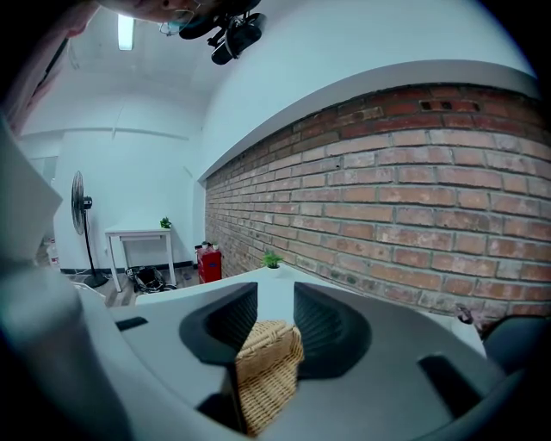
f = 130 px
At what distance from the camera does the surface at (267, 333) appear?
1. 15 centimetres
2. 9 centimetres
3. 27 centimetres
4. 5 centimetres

1. 15 centimetres

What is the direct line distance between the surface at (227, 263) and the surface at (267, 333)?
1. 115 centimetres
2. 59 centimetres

1. 115 centimetres

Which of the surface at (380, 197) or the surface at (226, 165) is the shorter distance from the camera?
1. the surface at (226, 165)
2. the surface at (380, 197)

2. the surface at (380, 197)

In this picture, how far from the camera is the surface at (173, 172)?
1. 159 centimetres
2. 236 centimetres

1. 159 centimetres

